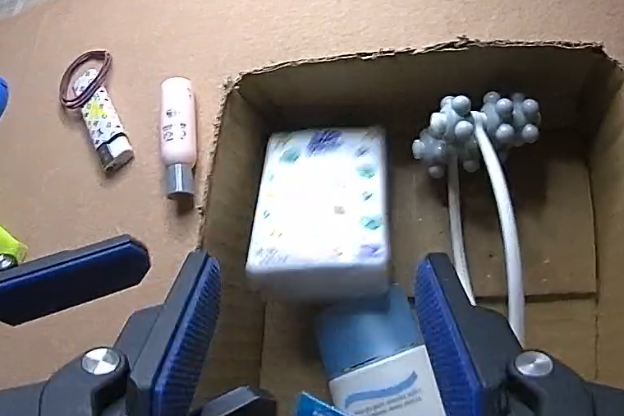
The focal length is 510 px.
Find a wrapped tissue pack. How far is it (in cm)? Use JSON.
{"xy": [321, 211], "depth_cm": 20.8}
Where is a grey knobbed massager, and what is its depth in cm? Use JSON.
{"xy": [477, 131], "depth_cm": 18.7}
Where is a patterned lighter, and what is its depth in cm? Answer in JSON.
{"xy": [107, 129], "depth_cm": 30.0}
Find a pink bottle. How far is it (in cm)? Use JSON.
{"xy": [176, 140], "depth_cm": 27.1}
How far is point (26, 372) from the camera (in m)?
0.258
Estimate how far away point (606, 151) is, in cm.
18.8
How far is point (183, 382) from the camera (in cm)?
8.2
